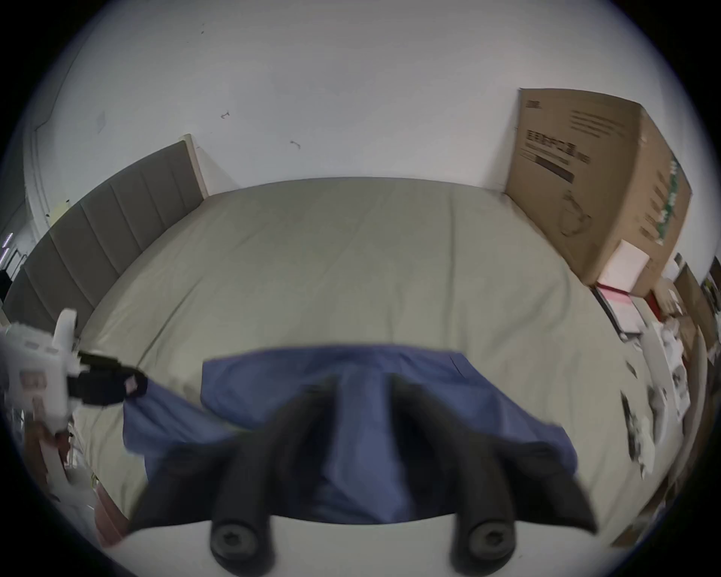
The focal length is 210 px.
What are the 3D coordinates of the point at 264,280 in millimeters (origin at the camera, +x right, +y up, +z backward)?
(-175, 16, -367)

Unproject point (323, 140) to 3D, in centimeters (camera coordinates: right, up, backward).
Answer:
(-15.2, 61.1, -73.3)

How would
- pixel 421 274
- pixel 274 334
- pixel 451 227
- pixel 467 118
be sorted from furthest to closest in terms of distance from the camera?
pixel 467 118 → pixel 451 227 → pixel 421 274 → pixel 274 334

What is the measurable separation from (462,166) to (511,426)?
2.996 feet

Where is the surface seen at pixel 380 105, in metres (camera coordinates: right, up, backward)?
(0.078, 0.693, -0.611)

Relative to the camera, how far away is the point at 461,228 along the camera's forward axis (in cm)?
47.8

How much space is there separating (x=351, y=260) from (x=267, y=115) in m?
0.819

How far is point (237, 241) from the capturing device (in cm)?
47.7

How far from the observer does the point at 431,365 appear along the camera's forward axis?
0.236 meters

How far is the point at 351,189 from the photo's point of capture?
0.676 metres

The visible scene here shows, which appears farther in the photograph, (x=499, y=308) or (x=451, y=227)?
(x=451, y=227)

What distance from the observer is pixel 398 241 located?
0.435 m

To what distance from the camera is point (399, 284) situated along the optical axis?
1.130 feet

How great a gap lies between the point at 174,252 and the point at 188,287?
24.7 centimetres

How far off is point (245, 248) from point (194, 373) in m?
0.311

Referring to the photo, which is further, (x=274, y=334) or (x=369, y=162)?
(x=369, y=162)

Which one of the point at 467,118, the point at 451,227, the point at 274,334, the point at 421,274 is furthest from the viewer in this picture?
the point at 467,118

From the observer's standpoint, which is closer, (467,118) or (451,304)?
(451,304)

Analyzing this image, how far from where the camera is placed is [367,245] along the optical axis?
0.428 meters

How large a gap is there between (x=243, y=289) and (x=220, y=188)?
0.946 meters

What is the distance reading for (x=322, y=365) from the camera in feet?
0.777

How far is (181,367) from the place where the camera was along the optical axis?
0.777ft

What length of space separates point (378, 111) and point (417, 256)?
66.0 cm
